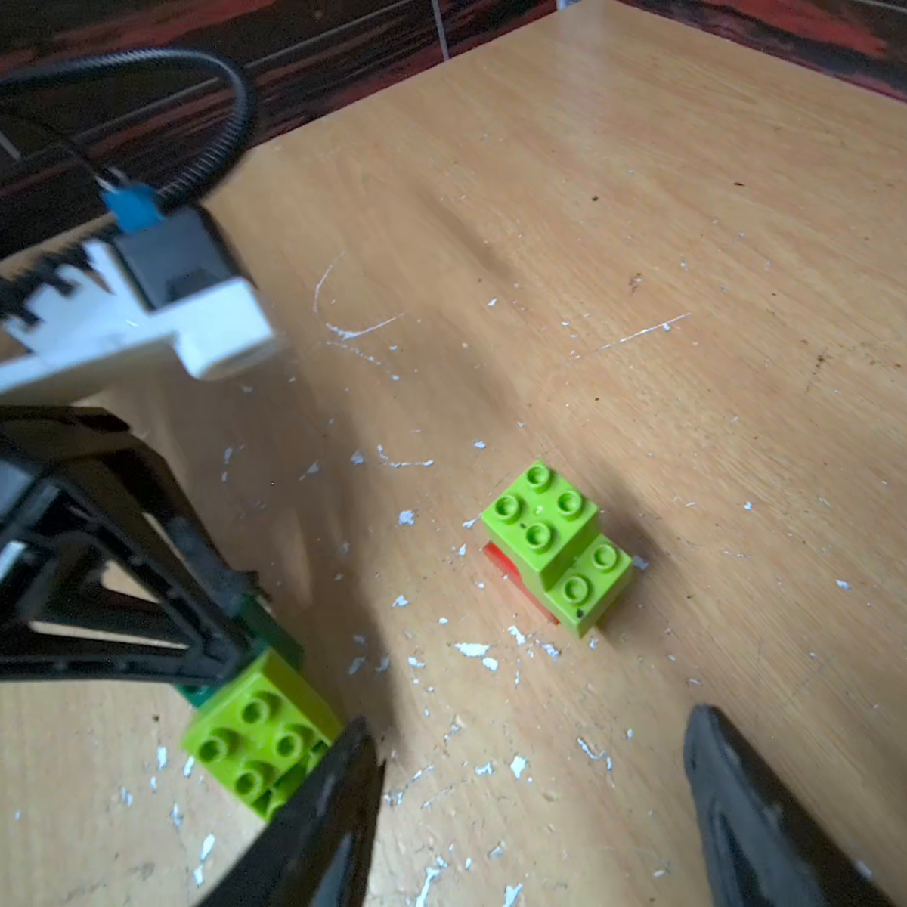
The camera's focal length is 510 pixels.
<question>Looking at the image, how far left or right of the fingertips is the lime green studded brick at pixel <540, 521>? (Unit: meters)</question>
<answer>0.005 metres to the right.</answer>
<question>What is the depth gap between the gripper fingertips and the lime green studded brick at pixel <540, 521>, along the approach direction only? (Unit: meters)</question>
<answer>0.090 metres.</answer>
